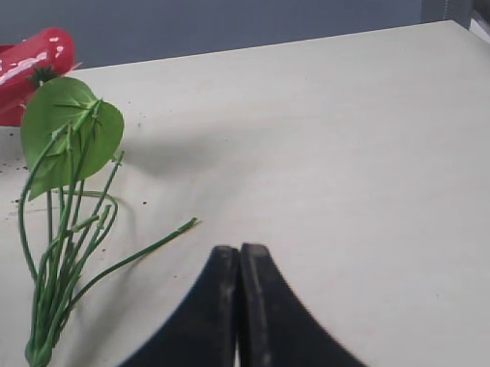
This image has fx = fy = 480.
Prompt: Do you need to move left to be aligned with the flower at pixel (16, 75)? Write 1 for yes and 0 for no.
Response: 1

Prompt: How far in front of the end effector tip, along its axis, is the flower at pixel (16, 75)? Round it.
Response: 33cm

